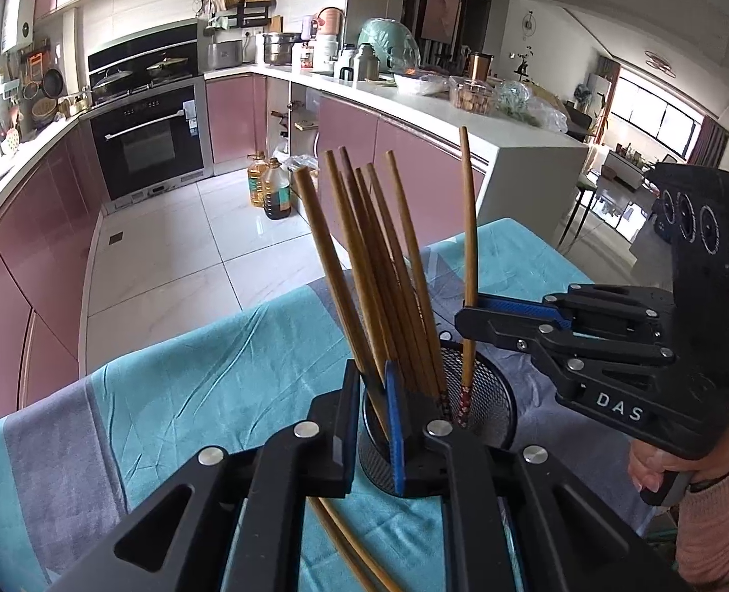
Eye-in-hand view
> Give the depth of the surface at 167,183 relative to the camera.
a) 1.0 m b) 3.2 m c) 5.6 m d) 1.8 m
d) 1.8 m
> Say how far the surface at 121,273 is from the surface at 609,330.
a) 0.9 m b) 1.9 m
b) 1.9 m
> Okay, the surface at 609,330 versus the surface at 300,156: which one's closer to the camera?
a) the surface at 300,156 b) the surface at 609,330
b) the surface at 609,330
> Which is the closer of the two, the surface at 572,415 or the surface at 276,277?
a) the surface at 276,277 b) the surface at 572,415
b) the surface at 572,415
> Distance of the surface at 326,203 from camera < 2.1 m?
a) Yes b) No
a) Yes
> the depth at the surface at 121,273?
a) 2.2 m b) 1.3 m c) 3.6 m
b) 1.3 m
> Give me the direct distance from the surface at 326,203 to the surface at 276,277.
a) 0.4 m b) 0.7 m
a) 0.4 m
